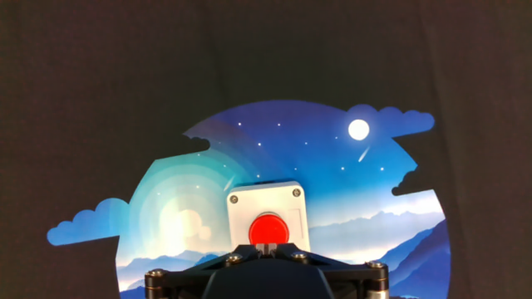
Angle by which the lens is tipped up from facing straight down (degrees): 2
